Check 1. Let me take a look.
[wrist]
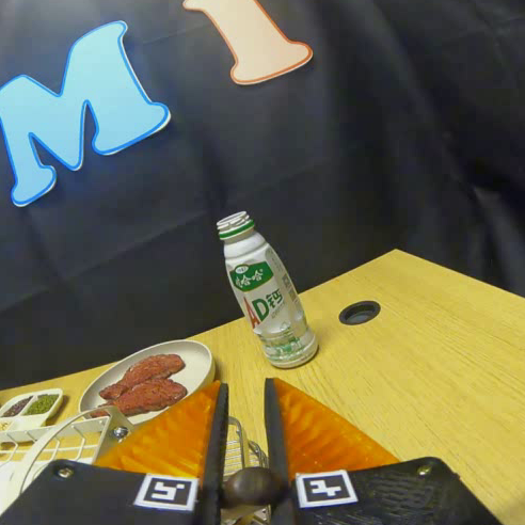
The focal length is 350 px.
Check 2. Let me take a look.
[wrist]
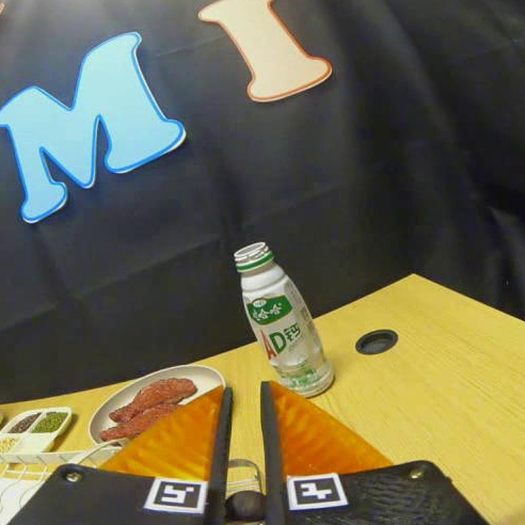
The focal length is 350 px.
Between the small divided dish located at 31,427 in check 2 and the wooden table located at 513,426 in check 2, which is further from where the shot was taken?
small divided dish

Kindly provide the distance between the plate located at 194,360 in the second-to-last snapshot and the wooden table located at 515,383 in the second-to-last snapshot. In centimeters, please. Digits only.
39.0

